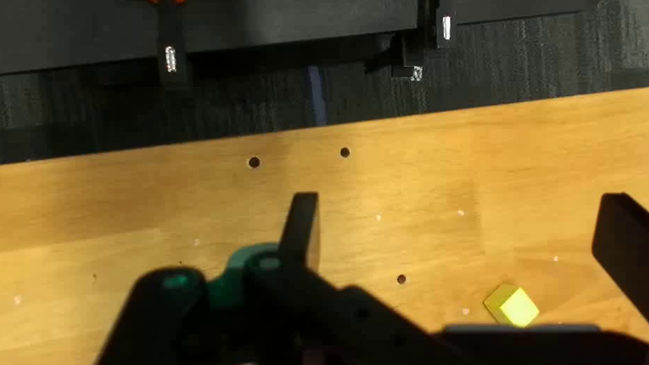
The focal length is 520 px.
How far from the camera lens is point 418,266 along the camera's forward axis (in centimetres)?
50.4

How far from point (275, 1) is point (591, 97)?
342 mm

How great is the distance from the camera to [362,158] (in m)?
0.491

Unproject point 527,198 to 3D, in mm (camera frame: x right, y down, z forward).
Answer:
(210, 16, 519)

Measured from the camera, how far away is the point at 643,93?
539 millimetres

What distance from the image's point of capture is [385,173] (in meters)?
0.495

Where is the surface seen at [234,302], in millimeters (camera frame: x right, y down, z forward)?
(-19, 26, 113)

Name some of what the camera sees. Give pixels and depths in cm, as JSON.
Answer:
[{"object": "block", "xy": [513, 306], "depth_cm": 50.2}, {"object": "black bench", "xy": [310, 16], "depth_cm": 47.6}]

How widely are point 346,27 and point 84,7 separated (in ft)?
0.735

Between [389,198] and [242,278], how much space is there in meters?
0.393

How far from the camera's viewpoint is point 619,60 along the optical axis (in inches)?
55.50

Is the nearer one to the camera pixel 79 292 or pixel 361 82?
pixel 79 292

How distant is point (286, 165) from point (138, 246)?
145 millimetres

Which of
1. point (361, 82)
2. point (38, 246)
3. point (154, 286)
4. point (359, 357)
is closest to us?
point (359, 357)

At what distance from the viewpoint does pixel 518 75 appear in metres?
1.356

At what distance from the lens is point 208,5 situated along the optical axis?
18.21 inches

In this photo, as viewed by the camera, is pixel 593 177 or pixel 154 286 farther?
pixel 593 177

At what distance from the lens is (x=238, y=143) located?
474mm
